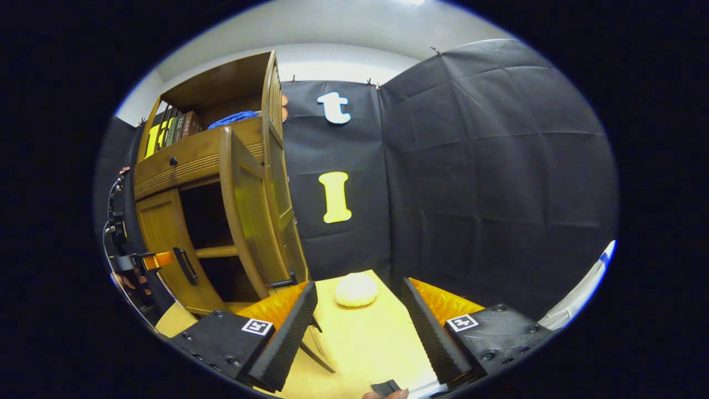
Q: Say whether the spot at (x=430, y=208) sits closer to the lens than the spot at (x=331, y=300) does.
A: No
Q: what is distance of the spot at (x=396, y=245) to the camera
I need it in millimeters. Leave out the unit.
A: 1060
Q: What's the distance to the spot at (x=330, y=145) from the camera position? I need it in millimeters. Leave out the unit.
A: 1015
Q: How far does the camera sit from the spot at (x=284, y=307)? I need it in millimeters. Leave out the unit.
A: 94
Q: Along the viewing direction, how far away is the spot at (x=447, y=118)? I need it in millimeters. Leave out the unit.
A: 683
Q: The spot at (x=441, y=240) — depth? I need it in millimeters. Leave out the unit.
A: 779
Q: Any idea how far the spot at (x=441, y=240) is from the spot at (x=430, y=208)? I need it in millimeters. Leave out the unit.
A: 195
